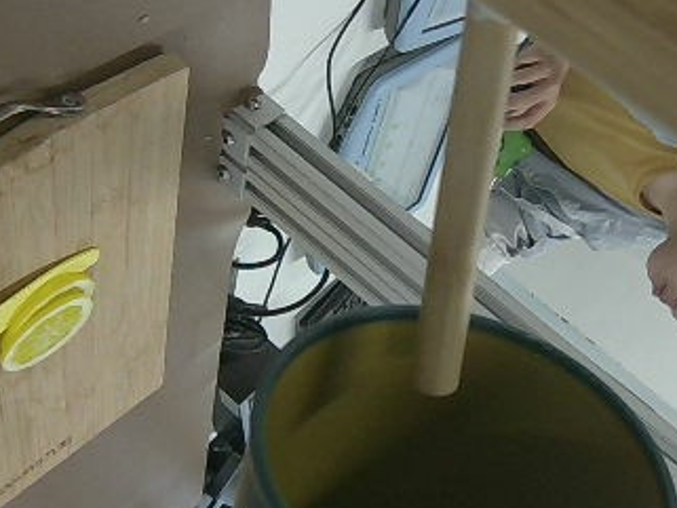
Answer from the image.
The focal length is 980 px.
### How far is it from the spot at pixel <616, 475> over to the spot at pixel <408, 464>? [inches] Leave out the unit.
1.8

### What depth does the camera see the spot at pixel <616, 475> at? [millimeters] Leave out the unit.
186

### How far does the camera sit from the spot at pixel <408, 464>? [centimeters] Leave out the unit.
21.0

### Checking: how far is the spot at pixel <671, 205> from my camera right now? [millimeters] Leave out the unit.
1508

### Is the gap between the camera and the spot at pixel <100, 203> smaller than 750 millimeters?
yep

